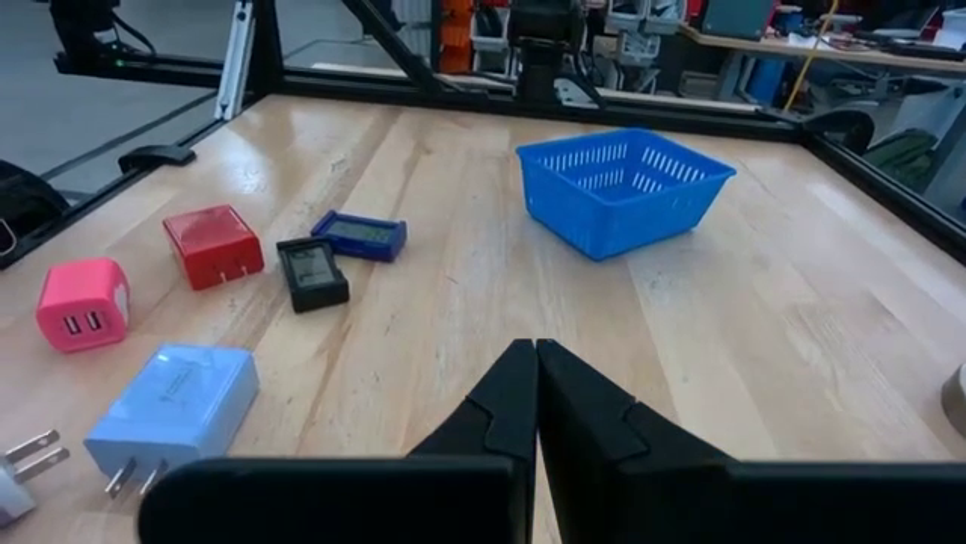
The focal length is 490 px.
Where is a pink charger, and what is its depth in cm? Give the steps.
Position in the image: (83, 302)
Opposite edges: (76, 260), (89, 348)
Apparent span = sqrt((89 - 76)**2 + (348 - 260)**2) = 89 px
Real span ~ 4.9 cm
Distance = focal length * real span / apparent span = 490 * 4.9 / 89 = 27.0 cm
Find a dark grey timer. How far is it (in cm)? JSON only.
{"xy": [314, 272], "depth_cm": 31.3}
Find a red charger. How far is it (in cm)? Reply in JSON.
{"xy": [215, 247], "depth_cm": 30.4}
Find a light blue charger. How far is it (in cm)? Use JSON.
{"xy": [172, 407], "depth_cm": 20.2}
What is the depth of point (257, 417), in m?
0.24
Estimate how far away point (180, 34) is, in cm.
313.2
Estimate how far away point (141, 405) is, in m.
0.20
